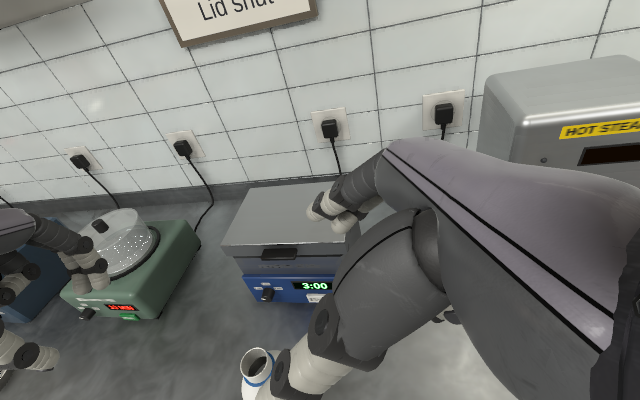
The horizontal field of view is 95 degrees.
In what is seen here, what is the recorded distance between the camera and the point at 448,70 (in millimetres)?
591

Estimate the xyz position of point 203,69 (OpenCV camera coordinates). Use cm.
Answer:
(-26.3, -29.4, 66.7)

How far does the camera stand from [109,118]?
2.610 ft

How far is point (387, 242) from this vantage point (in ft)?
0.256

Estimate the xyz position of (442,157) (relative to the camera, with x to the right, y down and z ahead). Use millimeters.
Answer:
(36, -12, 87)

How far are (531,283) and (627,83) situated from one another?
0.525m

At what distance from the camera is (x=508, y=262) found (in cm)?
5.1

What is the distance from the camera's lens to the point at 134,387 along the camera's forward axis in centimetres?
53.1

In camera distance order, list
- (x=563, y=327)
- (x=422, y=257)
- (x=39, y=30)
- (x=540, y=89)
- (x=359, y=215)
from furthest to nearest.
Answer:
1. (x=39, y=30)
2. (x=540, y=89)
3. (x=359, y=215)
4. (x=422, y=257)
5. (x=563, y=327)

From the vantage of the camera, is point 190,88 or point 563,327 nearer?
point 563,327

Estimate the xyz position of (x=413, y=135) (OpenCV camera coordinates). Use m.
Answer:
(0.219, -0.151, 0.693)

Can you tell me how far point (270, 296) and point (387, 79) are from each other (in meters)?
0.496

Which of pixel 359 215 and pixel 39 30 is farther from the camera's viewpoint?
pixel 39 30

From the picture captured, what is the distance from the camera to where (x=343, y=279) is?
87 mm

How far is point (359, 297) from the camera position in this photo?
82 millimetres

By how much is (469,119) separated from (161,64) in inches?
27.70

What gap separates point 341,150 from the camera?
0.750 meters

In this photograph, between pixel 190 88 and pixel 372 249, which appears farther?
pixel 190 88

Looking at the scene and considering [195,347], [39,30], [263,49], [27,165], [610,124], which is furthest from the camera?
[27,165]

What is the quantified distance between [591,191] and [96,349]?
32.14 inches

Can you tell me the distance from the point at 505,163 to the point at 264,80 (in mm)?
665

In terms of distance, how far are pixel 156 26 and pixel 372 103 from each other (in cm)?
48.6

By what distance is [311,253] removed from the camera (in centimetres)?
48.8
